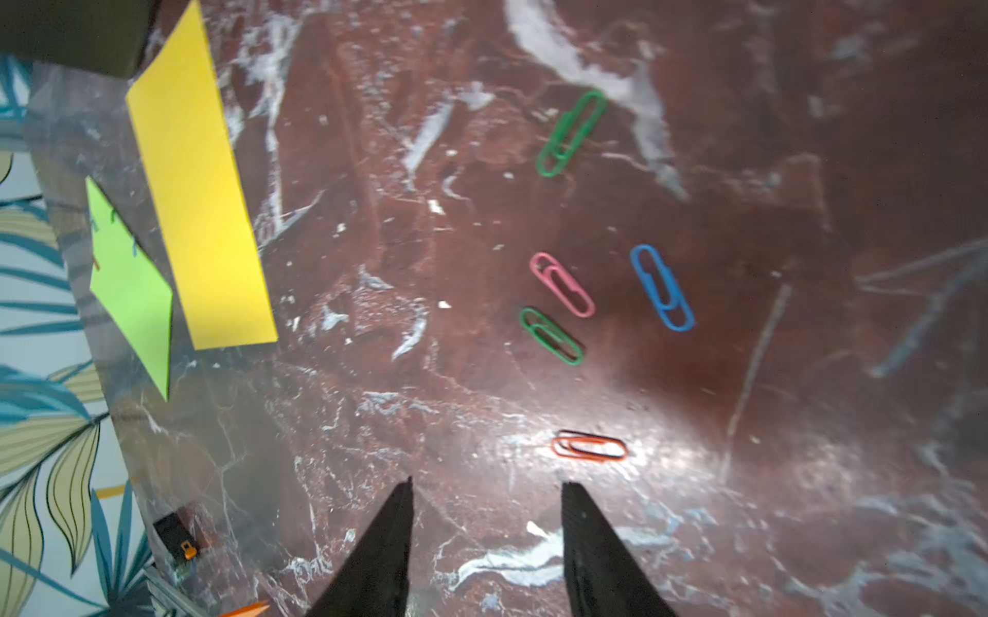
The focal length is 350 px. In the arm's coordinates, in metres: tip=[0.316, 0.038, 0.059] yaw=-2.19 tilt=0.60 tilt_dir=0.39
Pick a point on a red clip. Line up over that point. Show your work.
Red clip: pixel (588, 445)
Where the gripper would land: (552, 420)
Offset right in the image ≈ 0.015 m
Offset up in the image ≈ -0.005 m
Image right, in the arm's axes = (cos(yaw), sin(yaw)) = (cos(-2.19), sin(-2.19)) = (-0.580, -0.814)
Image up, in the arm's axes = (-sin(yaw), cos(yaw)) = (0.814, -0.580)
Move = offset right × image right + offset up × image up = 0.015 × (-0.580, -0.814) + (-0.005) × (0.814, -0.580) = (-0.013, -0.009) m
New position = tip + move = (0.316, 0.038) + (-0.013, -0.009) = (0.303, 0.029) m
Length of the move = √((-0.013)² + (-0.009)²) = 0.016 m
Lined up before the move (within 0.02 m)? 0.016 < 0.02, so yes
